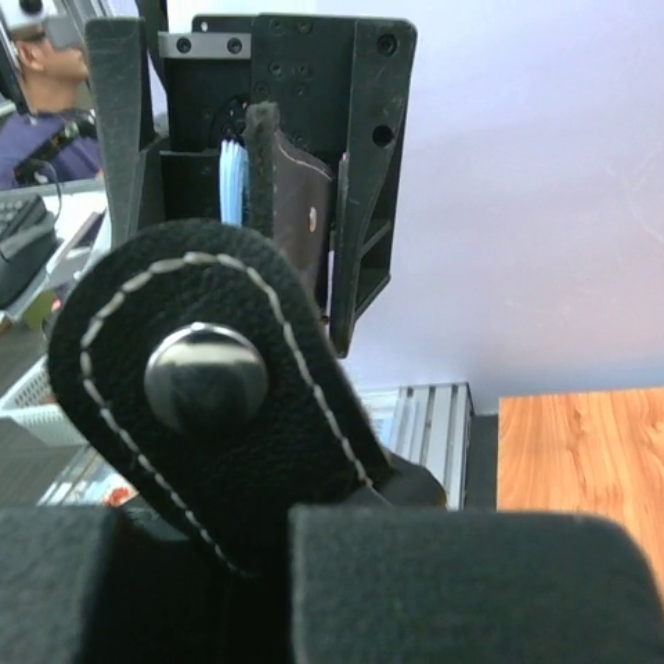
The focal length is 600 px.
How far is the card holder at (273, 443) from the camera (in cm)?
6.7
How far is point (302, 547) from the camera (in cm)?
3.3
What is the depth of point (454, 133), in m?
0.618
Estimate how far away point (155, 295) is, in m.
0.062
